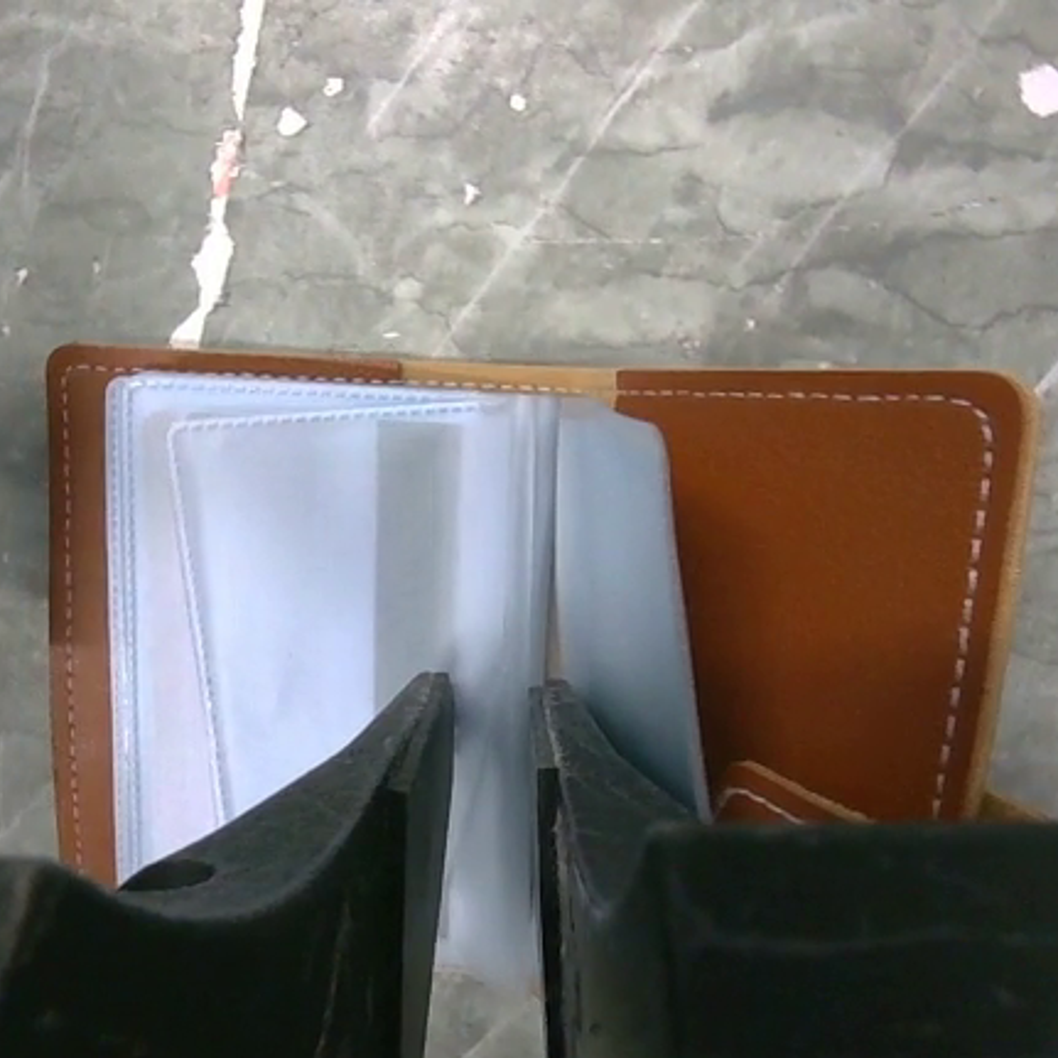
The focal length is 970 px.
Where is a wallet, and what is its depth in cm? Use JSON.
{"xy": [764, 563], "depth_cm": 14.3}
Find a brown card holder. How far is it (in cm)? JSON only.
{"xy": [850, 504], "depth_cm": 13.9}
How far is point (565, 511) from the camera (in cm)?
14.5
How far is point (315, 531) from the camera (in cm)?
15.0
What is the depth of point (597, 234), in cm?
14.7
